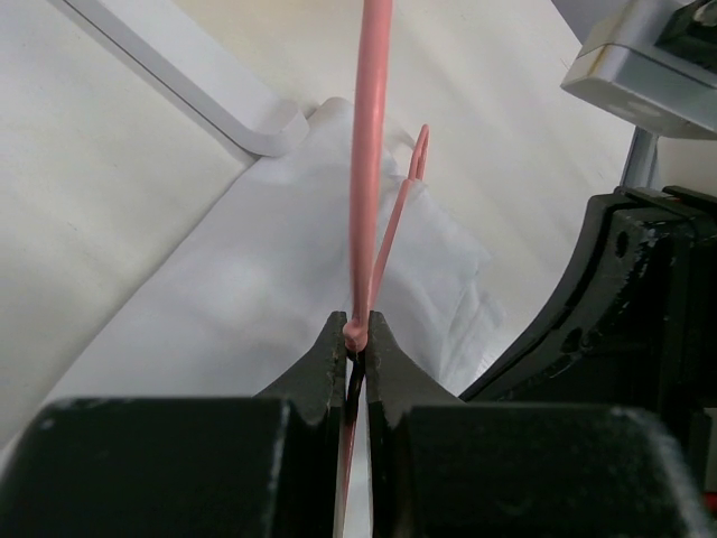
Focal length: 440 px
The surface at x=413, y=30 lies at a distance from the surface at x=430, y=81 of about 4.5cm.
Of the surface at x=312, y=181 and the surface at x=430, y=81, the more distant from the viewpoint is the surface at x=430, y=81.
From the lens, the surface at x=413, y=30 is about 35.2cm away.
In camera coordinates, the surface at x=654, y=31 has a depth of 11.7cm.
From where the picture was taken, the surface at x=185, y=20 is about 22.1cm away.
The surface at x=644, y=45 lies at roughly 11.8cm from the camera.
